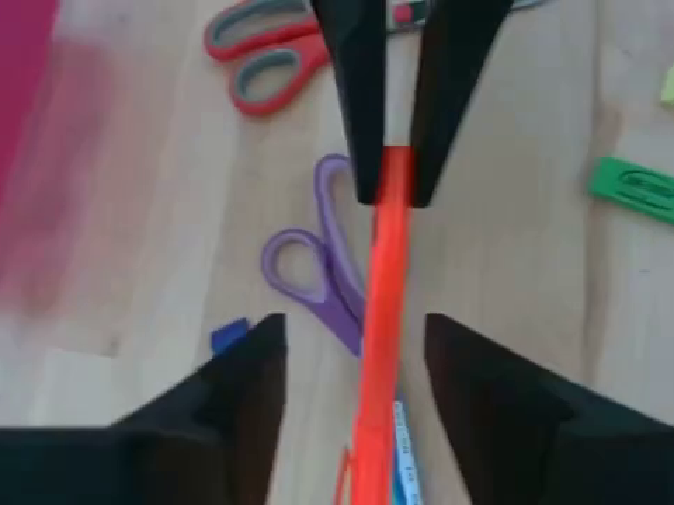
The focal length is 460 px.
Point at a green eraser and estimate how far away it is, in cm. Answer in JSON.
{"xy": [660, 195], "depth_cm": 20.4}
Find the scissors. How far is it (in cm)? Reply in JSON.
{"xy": [287, 46], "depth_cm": 25.9}
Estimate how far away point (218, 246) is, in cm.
25.3
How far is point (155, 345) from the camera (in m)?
0.25
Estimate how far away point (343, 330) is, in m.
0.22
